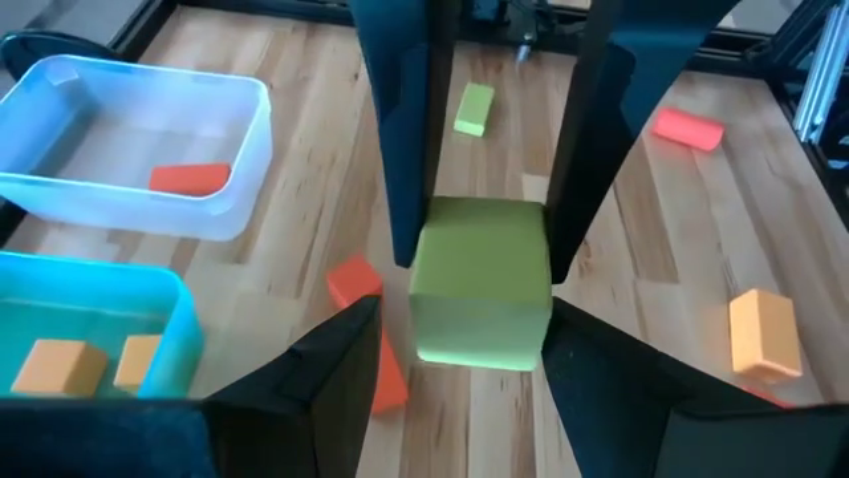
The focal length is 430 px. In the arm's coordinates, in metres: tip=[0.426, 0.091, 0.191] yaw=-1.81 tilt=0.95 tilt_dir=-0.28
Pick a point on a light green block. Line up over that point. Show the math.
Light green block: pixel (482, 274)
Where the gripper would land: (467, 317)
Error right in the picture ~ -0.001 m
Error up in the picture ~ -0.001 m
Picture right, in the arm's axes = (cos(yaw), sin(yaw)) = (cos(-1.81), sin(-1.81)) = (-0.237, -0.972)
Picture up, in the arm's axes = (-sin(yaw), cos(yaw)) = (0.972, -0.237)
Move = error right * picture right + error up * picture up = -0.001 * (-0.237, -0.972) + (-0.001) * (0.972, -0.237) = (-0.001, 0.001) m
Goal = tip + move = (0.426, 0.091) + (-0.001, 0.001) = (0.425, 0.092) m
Length of the move = sqrt((-0.001)**2 + 0.001**2) = 0.001 m
Already lined up (within 0.02 m)? 0.001 < 0.02, so yes
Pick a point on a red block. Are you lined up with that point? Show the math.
Red block: pixel (354, 280)
Where the gripper would land: (467, 317)
Error right in the picture ~ -0.052 m
Error up in the picture ~ 0.103 m
Picture right, in the arm's axes = (cos(yaw), sin(yaw)) = (cos(-1.81), sin(-1.81)) = (-0.237, -0.972)
Picture up, in the arm's axes = (-sin(yaw), cos(yaw)) = (0.972, -0.237)
Move = error right * picture right + error up * picture up = -0.052 * (-0.237, -0.972) + 0.103 * (0.972, -0.237) = (0.112, 0.026) m
Goal = tip + move = (0.426, 0.091) + (0.112, 0.026) = (0.538, 0.117) m
Length of the move = sqrt(0.112**2 + 0.026**2) = 0.115 m
Lined up (within 0.02 m)? 0.115 >= 0.02, so no
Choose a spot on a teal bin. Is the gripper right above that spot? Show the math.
Teal bin: pixel (89, 300)
Where the gripper would land: (467, 317)
Error right in the picture ~ -0.237 m
Error up in the picture ~ 0.088 m
Picture right, in the arm's axes = (cos(yaw), sin(yaw)) = (cos(-1.81), sin(-1.81)) = (-0.237, -0.972)
Picture up, in the arm's axes = (-sin(yaw), cos(yaw)) = (0.972, -0.237)
Move = error right * picture right + error up * picture up = -0.237 * (-0.237, -0.972) + 0.088 * (0.972, -0.237) = (0.142, 0.210) m
Goal = tip + move = (0.426, 0.091) + (0.142, 0.210) = (0.568, 0.301) m
Length of the move = sqrt(0.142**2 + 0.210**2) = 0.254 m
Lined up (within 0.02 m)? 0.254 >= 0.02, so no
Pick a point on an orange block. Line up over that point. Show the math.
Orange block: pixel (764, 336)
Where the gripper would land: (467, 317)
Error right in the picture ~ 0.241 m
Error up in the picture ~ 0.071 m, ignoring height (the point only appears below the landing spot because of the viewpoint)
Picture right, in the arm's axes = (cos(yaw), sin(yaw)) = (cos(-1.81), sin(-1.81)) = (-0.237, -0.972)
Picture up, in the arm's axes = (-sin(yaw), cos(yaw)) = (0.972, -0.237)
Move = error right * picture right + error up * picture up = 0.241 * (-0.237, -0.972) + 0.071 * (0.972, -0.237) = (0.012, -0.251) m
Goal = tip + move = (0.426, 0.091) + (0.012, -0.251) = (0.438, -0.160) m
Length of the move = sqrt(0.012**2 + (-0.251)**2) = 0.251 m
Already lined up (within 0.02 m)? 0.251 >= 0.02, so no
